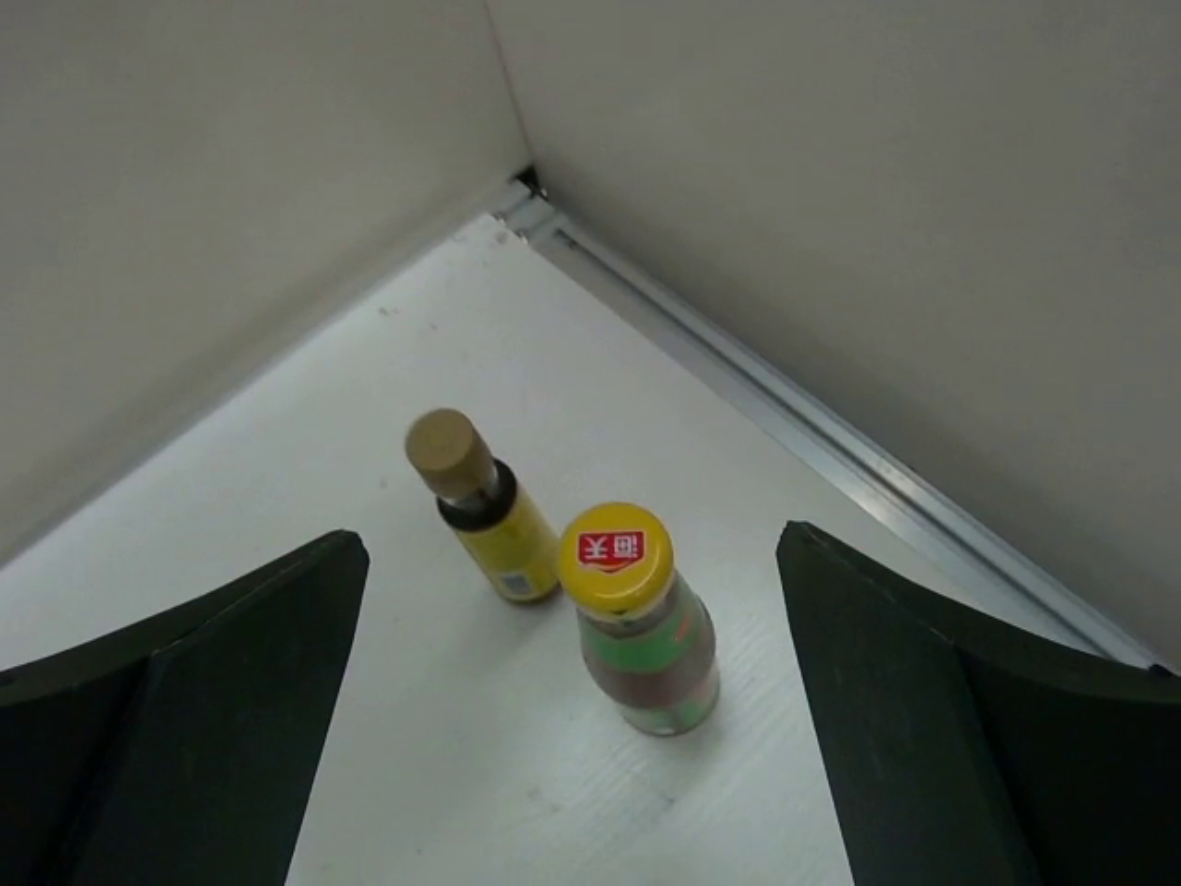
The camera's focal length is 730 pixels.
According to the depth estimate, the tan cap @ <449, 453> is 0.273 meters from the camera.
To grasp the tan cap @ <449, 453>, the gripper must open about 0.026 meters.
